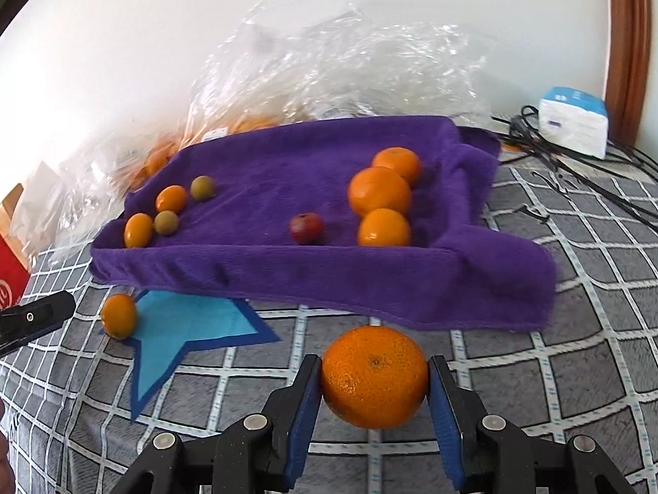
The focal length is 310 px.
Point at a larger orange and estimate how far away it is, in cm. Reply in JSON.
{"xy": [375, 369], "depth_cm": 10.3}
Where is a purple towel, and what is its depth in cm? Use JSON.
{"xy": [462, 274], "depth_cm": 14.7}
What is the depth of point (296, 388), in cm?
9.2
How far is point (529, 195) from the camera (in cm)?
22.1
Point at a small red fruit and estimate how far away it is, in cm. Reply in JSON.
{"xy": [305, 226], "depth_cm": 19.9}
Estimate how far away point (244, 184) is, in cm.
28.7
